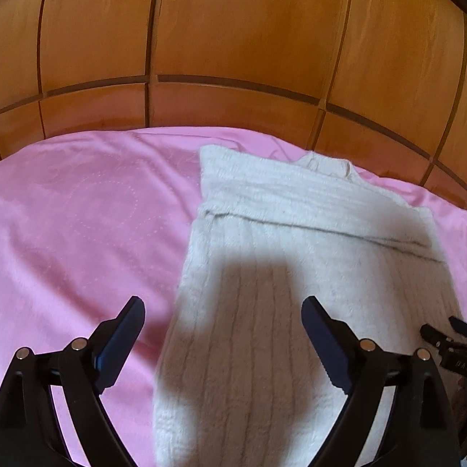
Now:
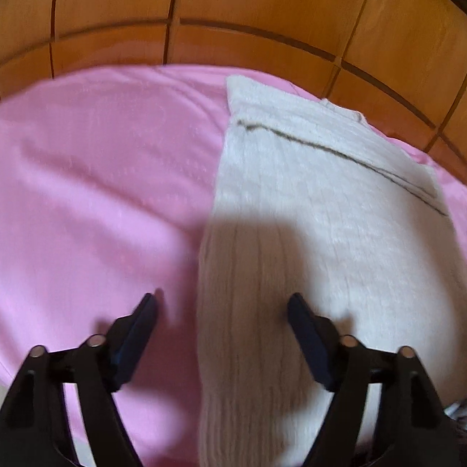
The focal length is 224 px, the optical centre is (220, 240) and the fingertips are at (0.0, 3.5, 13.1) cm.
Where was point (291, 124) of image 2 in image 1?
[262, 207]
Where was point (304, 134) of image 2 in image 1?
[276, 216]
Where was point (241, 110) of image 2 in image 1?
[209, 195]
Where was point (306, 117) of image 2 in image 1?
[281, 192]
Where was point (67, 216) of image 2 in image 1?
[47, 326]
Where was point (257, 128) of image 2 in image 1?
[227, 215]
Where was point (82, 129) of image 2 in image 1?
[60, 219]
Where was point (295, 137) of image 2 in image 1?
[267, 220]
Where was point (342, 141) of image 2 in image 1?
[320, 215]
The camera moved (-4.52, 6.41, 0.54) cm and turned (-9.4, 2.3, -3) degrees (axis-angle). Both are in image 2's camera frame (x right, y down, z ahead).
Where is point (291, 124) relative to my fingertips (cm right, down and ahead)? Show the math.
Match in image 1: (262, 207)
Lens distortion: too large to triangulate
Depth ≈ 23.5 cm
Right of the camera ≈ 8.5 cm
Down from the camera ≈ -14.1 cm
Offset = (right, down, depth) - fingertips = (8.5, -14.1, 23.5) - (0.0, 3.5, 13.1) = (8.5, -17.6, 10.4) cm
Between the fingers? no
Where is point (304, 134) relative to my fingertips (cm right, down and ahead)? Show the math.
Match in image 1: (276, 216)
Lens distortion: too large to triangulate
Depth ≈ 23.4 cm
Right of the camera ≈ 10.0 cm
Down from the camera ≈ -12.8 cm
Offset = (right, down, depth) - fingertips = (10.0, -12.8, 23.4) - (0.0, 3.5, 13.1) = (10.0, -16.3, 10.3) cm
Between the fingers? no
